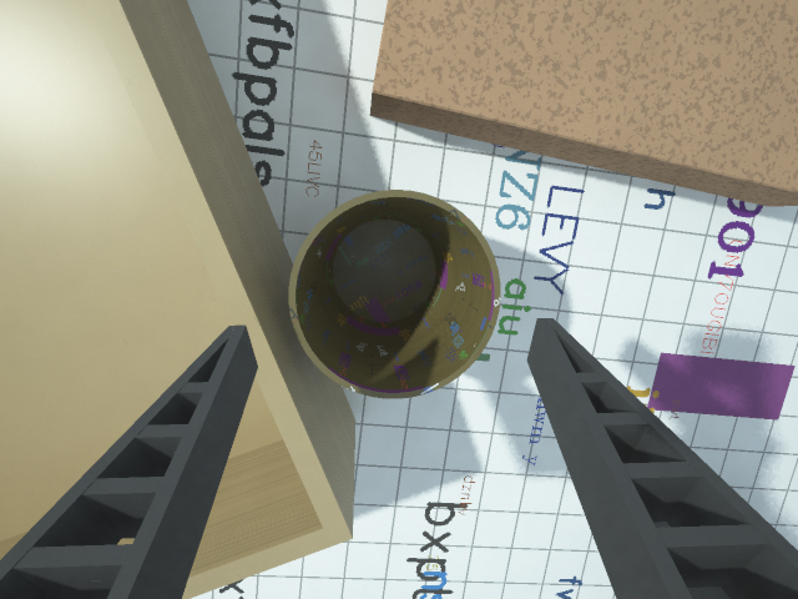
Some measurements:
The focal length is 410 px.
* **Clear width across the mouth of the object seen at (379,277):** 0.077m
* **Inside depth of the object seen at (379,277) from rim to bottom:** 0.081m
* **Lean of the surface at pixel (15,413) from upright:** 90°
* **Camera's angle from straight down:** 12°
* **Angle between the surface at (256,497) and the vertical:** 0°
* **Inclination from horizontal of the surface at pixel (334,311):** 79°
